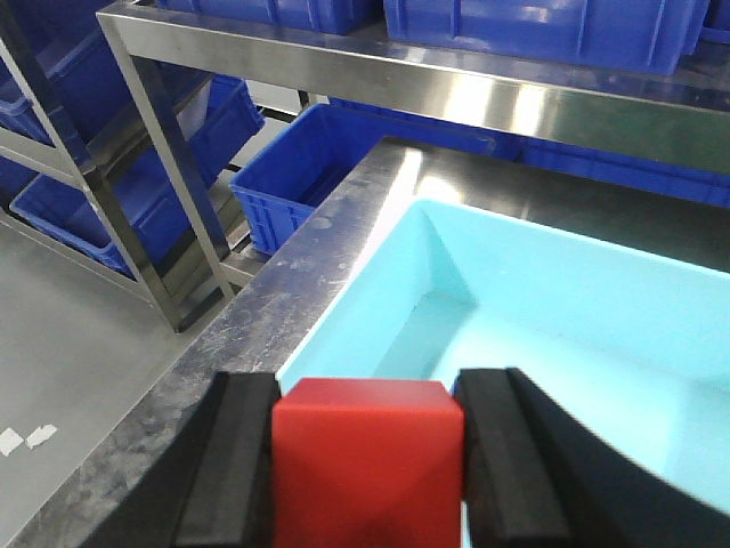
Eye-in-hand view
By how much does the camera's distance to point (326, 38) exceed its distance to the pale cyan tub seen at (569, 309)? Roughly is fine.

Approximately 22 cm.

Tell me the distance from the viewpoint to the red cube seen at (367, 468). Roughly is fine.

Looks like 10 cm.

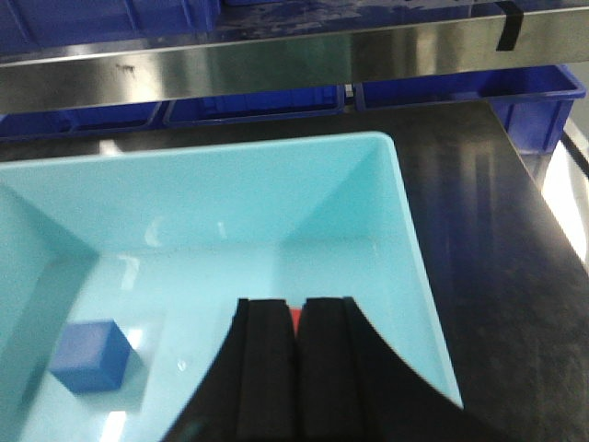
Tell me the distance from the viewpoint to the turquoise tub seen at (231, 197). Roughly is fine.

Looks like 36 cm.

